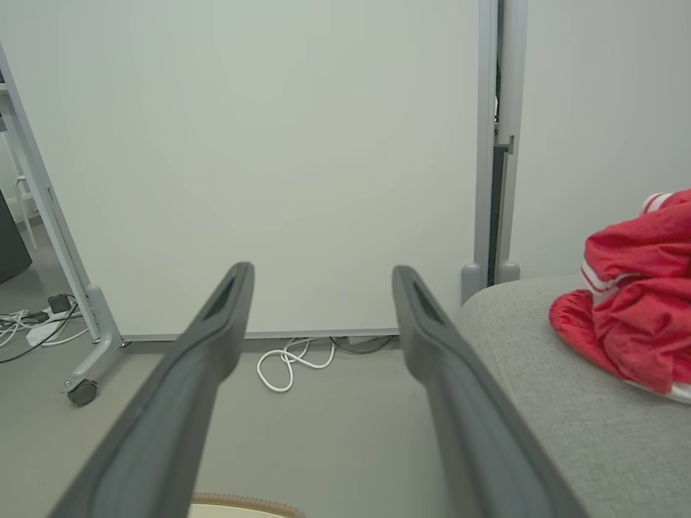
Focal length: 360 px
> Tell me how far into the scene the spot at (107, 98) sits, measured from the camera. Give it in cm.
68.9 centimetres
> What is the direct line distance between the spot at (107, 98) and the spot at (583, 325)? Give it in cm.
89.0 centimetres
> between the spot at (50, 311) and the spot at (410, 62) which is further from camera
The spot at (50, 311)
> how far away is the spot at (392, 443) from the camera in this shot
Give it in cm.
66.5 centimetres
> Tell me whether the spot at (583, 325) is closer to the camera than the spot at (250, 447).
Yes
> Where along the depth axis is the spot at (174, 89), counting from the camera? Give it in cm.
67.4 centimetres
